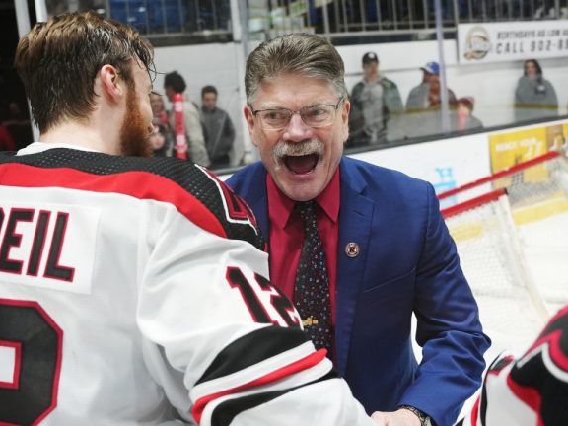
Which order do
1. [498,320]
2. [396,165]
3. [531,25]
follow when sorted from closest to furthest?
[498,320] → [396,165] → [531,25]

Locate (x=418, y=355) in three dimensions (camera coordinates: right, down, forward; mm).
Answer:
(427, 452, 2179)

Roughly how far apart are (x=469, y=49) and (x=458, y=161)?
186 cm

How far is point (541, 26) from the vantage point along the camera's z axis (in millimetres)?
6625

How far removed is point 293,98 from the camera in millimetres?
1265

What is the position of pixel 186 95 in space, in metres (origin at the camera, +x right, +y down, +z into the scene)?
(-0.63, -0.77, 4.48)

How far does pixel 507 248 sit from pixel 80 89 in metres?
1.98

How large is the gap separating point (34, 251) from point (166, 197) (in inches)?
6.9

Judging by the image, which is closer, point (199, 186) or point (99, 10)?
point (199, 186)

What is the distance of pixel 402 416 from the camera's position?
3.65ft

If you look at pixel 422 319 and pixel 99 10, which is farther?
pixel 99 10

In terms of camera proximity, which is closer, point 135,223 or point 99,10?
point 135,223

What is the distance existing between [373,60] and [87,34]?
16.2 ft

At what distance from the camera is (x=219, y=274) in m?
0.76

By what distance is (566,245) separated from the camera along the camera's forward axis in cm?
327

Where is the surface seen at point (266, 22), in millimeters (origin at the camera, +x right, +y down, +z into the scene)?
(-119, -1320, 4758)

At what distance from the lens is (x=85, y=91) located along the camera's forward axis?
0.96 m

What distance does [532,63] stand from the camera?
21.8 ft

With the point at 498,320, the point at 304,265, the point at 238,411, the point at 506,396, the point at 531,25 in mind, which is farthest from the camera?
the point at 531,25

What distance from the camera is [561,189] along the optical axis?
3154mm

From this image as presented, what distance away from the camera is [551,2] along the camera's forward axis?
669cm

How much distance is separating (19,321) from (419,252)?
2.45 feet

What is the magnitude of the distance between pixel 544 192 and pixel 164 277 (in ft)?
8.94
